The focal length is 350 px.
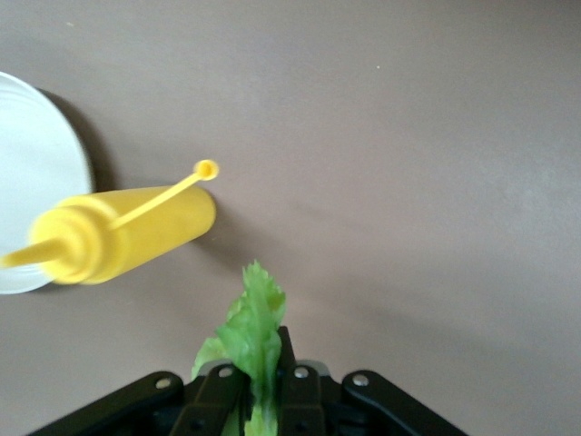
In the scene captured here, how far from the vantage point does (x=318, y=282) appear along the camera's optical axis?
0.30 meters

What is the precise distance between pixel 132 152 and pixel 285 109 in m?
0.14

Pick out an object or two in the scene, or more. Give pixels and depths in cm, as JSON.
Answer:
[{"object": "leaf", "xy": [253, 336], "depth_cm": 12.7}]

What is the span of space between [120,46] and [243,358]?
291mm

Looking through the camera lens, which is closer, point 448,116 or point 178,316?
point 448,116

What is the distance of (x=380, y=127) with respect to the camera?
27.9cm

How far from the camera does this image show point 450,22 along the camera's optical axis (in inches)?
10.32

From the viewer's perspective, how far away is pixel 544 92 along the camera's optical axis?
261 millimetres

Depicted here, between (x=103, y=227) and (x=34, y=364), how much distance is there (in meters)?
0.29

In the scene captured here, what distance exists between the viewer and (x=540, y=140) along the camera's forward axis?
0.874 feet

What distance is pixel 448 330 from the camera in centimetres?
29.4

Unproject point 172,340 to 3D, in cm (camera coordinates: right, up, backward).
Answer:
(-11.3, -11.4, -32.9)

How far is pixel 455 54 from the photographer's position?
0.869 ft

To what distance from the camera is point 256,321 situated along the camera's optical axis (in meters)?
0.14

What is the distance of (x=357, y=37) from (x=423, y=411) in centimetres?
26.2

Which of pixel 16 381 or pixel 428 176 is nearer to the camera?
pixel 428 176

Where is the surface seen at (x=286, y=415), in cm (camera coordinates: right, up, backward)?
(-0.2, -5.1, -9.1)

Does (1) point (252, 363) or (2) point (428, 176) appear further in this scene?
(2) point (428, 176)
